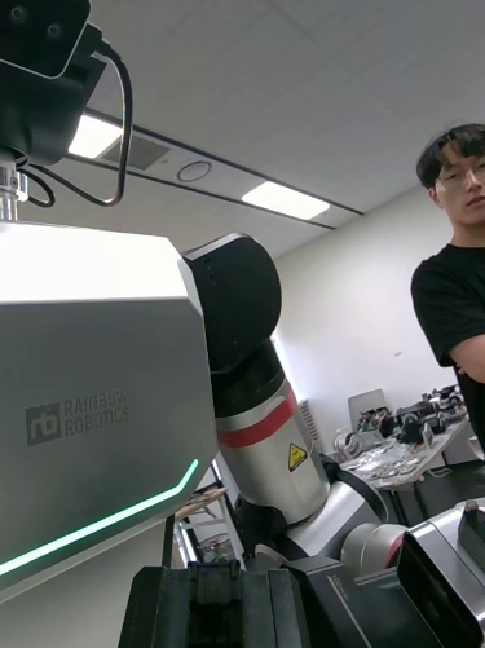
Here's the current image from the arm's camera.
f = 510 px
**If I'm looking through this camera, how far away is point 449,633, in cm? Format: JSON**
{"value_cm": 18.3}

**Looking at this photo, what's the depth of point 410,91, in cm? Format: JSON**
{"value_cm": 332.0}

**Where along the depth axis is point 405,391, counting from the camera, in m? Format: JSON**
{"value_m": 4.909}

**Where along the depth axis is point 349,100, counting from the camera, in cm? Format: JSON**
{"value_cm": 320.9}

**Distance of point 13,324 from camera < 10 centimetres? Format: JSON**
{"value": false}

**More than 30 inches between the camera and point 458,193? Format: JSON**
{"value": true}

